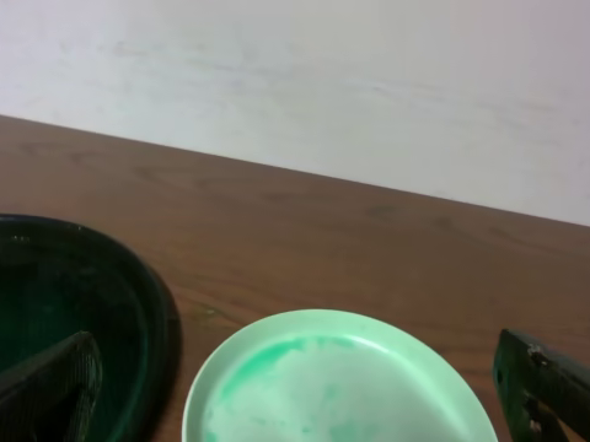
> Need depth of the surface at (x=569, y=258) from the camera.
49.1 cm
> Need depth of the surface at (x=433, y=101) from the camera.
54.0 cm
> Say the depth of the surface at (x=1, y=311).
31.3 cm
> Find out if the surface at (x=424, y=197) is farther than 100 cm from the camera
No
